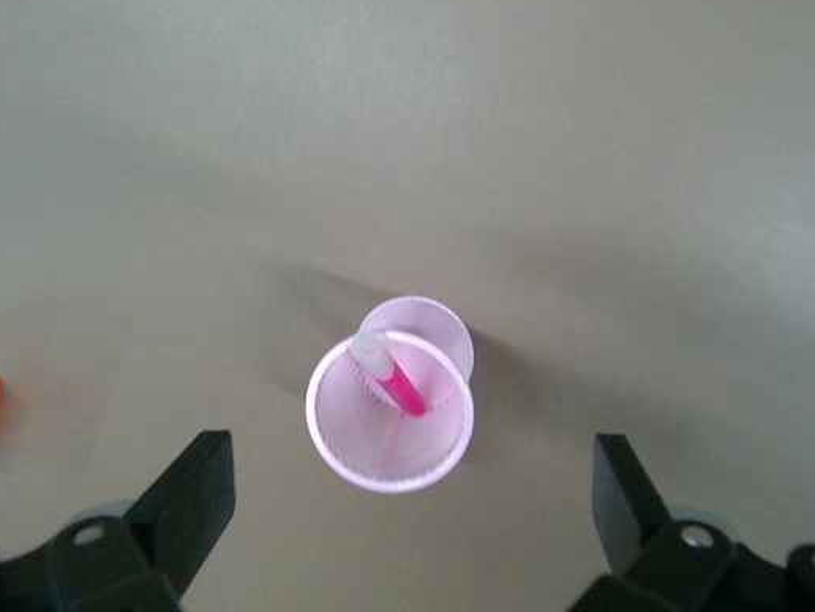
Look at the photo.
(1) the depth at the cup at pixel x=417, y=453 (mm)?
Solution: Roughly 355 millimetres.
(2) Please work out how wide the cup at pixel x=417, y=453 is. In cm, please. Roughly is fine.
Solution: Roughly 12 centimetres.
